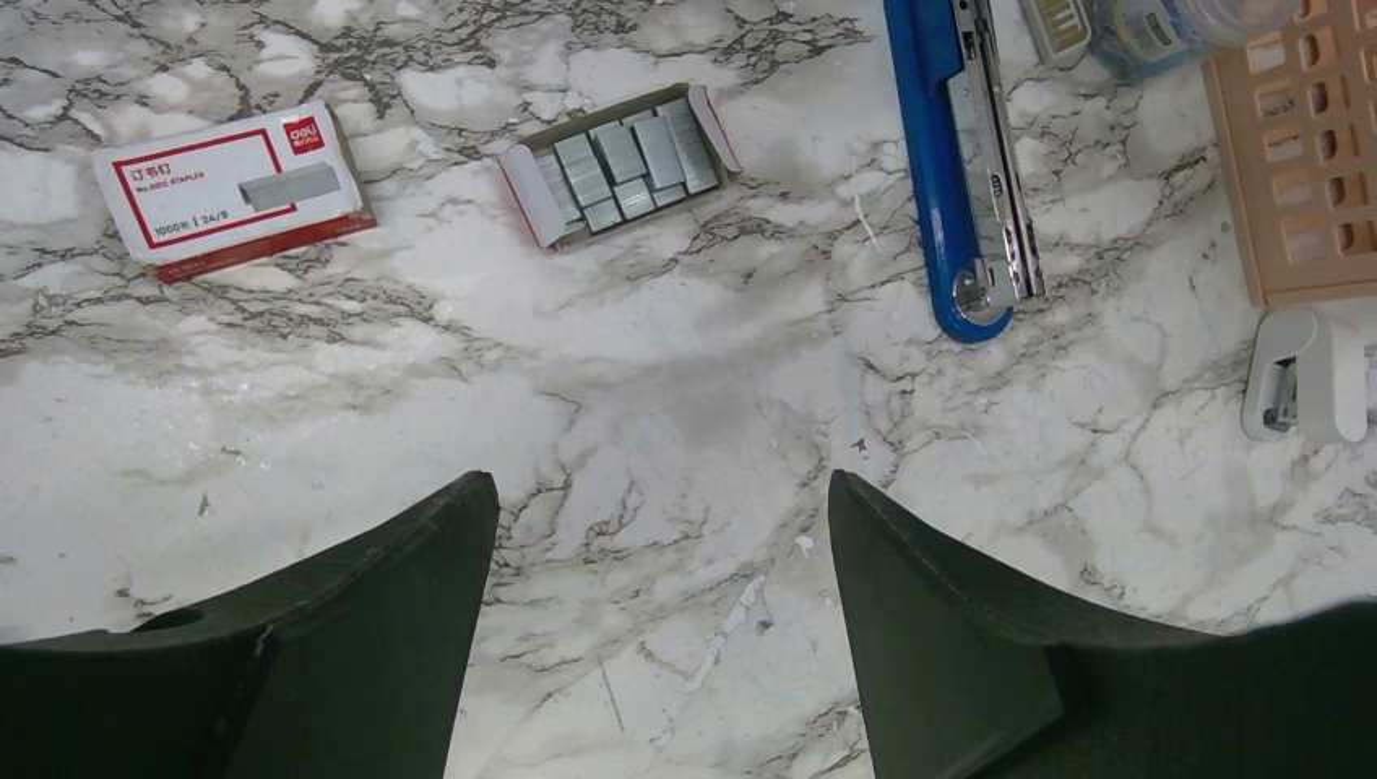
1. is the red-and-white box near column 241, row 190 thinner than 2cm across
no
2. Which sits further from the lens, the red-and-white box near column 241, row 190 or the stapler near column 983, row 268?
the stapler
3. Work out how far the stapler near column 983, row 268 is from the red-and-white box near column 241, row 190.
27.1cm
